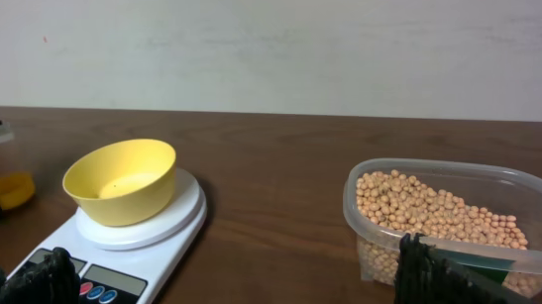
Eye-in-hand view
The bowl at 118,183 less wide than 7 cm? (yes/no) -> no
